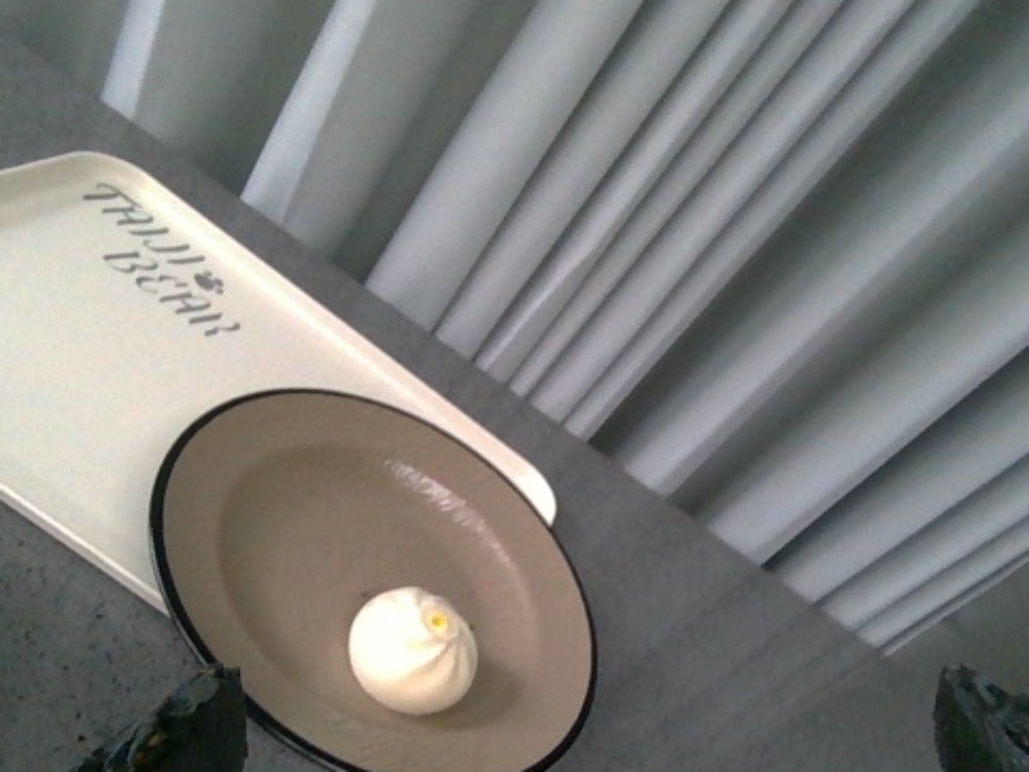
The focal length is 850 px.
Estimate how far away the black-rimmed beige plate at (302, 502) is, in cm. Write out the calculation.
True size ≈ 21.8 cm
Opposite edges: (211, 410), (538, 771)
Size in pixels = sqrt((538 - 211)^2 + (771 - 410)^2) = 487 px
Depth = focal length * true size / size in pixels = 850 * 21.8 / 487 = 38.0 cm
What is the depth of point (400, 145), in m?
0.582
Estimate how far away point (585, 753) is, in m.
0.443
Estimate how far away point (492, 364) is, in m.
0.642
